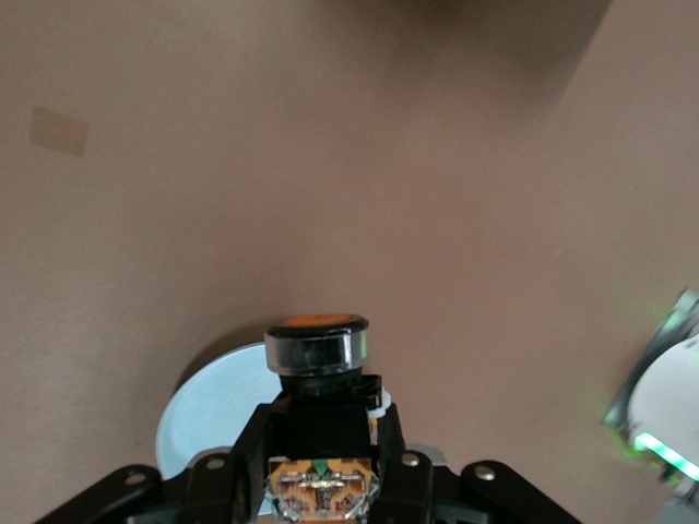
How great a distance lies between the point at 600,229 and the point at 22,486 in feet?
1.919

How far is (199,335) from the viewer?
0.350 metres

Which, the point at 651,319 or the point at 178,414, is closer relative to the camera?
the point at 178,414

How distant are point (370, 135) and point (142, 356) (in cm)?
25.7

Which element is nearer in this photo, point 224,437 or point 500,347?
point 224,437

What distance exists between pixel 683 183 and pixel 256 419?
0.522m

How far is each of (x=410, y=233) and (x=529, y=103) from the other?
6.10 inches

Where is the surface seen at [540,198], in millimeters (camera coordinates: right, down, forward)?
(181, -66, 407)

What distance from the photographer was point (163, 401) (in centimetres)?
35.9

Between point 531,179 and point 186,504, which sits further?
point 531,179

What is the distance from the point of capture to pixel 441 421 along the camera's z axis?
466 mm

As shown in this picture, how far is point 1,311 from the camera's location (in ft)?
0.984

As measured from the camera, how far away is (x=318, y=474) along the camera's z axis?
0.136 m

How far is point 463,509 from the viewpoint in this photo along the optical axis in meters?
0.103

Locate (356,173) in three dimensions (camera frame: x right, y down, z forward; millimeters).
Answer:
(3, -76, 345)

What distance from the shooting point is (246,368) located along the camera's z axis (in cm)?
36.6

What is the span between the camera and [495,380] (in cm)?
47.0
